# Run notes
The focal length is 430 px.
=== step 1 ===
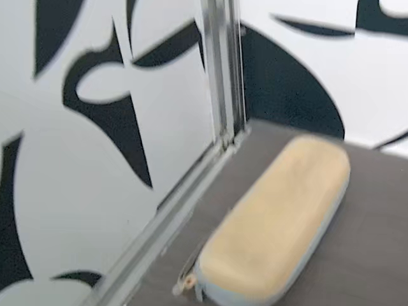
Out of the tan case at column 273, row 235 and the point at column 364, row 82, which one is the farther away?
The point at column 364, row 82, by depth.

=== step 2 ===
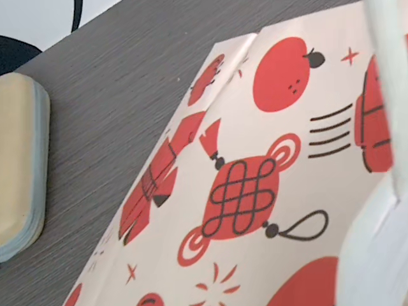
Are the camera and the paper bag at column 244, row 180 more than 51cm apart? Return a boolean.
false

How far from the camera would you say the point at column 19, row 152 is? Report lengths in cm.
46.9cm, roughly.

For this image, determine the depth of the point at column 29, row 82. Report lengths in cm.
Depth: 51.2cm.

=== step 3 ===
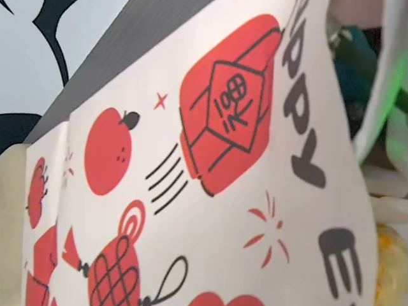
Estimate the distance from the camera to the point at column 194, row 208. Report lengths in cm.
It's about 15.8cm away.

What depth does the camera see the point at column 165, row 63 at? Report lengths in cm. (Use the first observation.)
Roughly 47.3cm.

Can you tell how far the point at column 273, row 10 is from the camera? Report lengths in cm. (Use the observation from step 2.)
About 42.5cm.

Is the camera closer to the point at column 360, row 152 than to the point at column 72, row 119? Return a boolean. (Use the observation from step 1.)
false

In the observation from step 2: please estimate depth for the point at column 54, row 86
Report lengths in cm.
It's about 55.5cm away.

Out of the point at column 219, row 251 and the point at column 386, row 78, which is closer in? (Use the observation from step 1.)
That would be the point at column 219, row 251.

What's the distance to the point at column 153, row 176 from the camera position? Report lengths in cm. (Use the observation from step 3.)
Roughly 19.0cm.

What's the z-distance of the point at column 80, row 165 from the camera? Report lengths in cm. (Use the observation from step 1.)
40.7cm, roughly.

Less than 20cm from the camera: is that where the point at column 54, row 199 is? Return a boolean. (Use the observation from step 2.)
false

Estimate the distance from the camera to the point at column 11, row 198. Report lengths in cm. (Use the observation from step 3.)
Around 50.4cm.

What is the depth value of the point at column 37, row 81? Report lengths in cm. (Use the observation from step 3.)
62.4cm.

